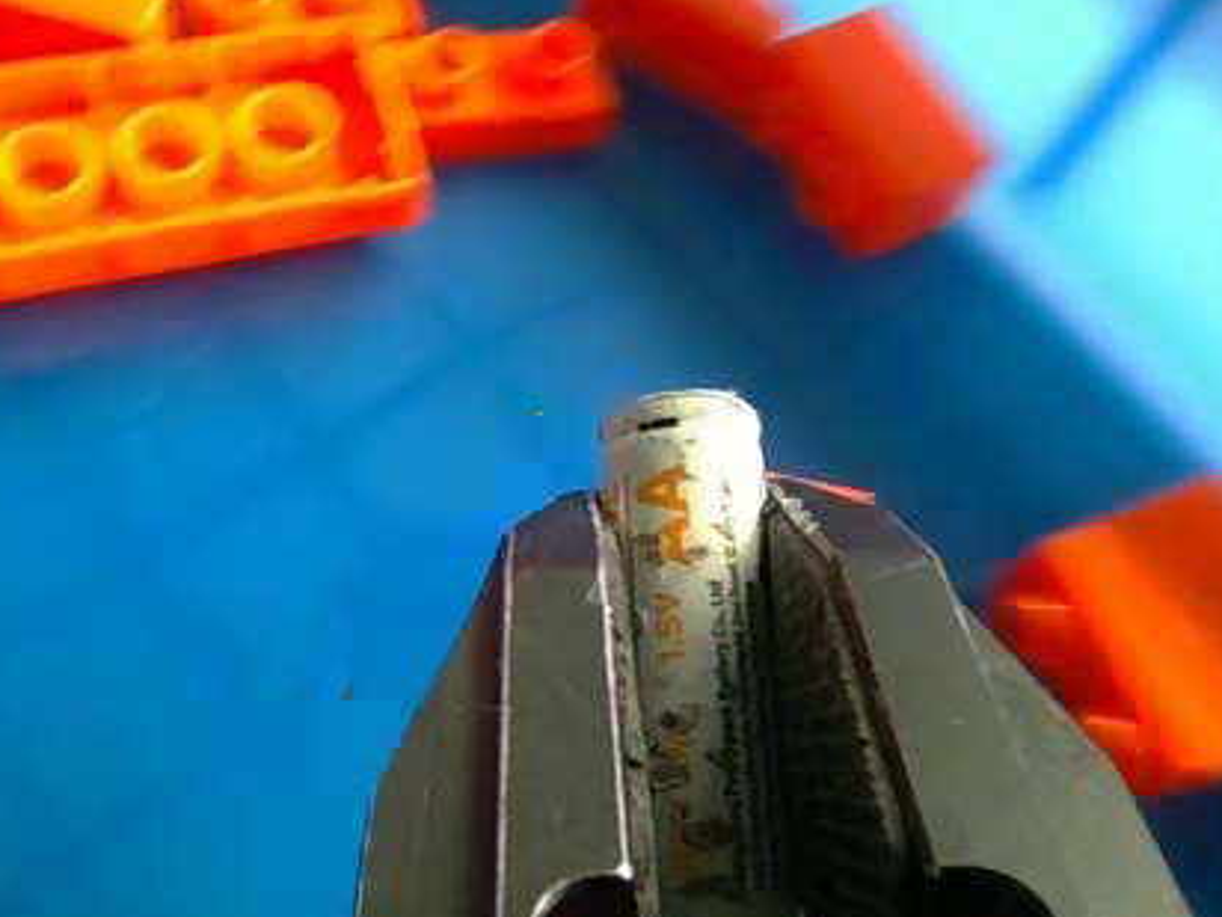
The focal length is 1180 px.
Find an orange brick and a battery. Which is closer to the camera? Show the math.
Orange brick: at (63, 173), depth ≈ 15.4 cm
Battery: at (683, 476), depth ≈ 9.0 cm
Comparison: 9.0 < 15.4
Closer: battery
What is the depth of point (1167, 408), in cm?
16.0
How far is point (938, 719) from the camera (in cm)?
6.5
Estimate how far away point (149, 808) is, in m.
0.128
